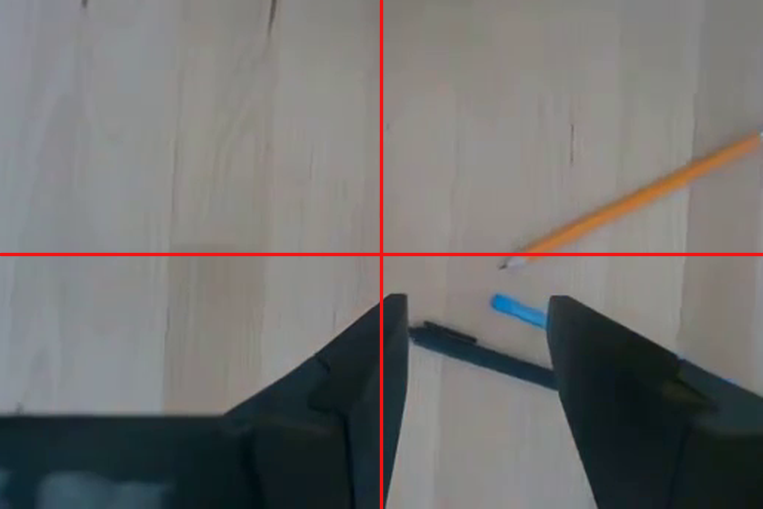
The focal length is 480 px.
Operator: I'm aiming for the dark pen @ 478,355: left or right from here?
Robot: right
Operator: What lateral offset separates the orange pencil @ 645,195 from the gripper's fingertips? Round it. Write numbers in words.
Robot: four inches to the right
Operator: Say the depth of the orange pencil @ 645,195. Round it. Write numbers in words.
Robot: eleven inches
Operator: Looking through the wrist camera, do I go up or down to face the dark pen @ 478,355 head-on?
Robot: down
